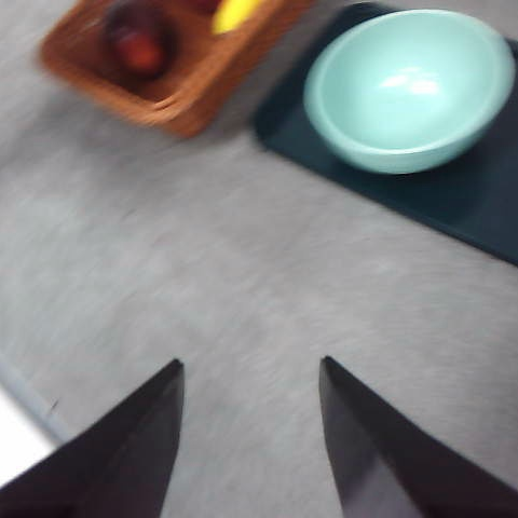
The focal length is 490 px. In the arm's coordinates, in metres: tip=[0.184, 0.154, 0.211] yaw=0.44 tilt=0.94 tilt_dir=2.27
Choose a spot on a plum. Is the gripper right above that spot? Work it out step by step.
Plum: pixel (138, 44)
Going straight down, the gripper lands at: (357, 469)
Offset right in the image: about -0.146 m
Offset up in the image: about 0.338 m
Image right, in the arm's axes = (cos(yaw), sin(yaw)) = (cos(0.44), sin(0.44)) = (0.905, 0.426)
Image up, in the arm's axes = (-sin(yaw), cos(yaw)) = (-0.426, 0.905)
Move = offset right * image right + offset up * image up = -0.146 * (0.905, 0.426) + 0.338 * (-0.426, 0.905) = (-0.276, 0.244) m
Target = tip + move = (0.184, 0.154) + (-0.276, 0.244) = (-0.092, 0.398) m
Distance to move = sqrt((-0.276)^2 + 0.244^2) = 0.368 m
Lined up (within 0.02 m)? 0.368 >= 0.02, so no
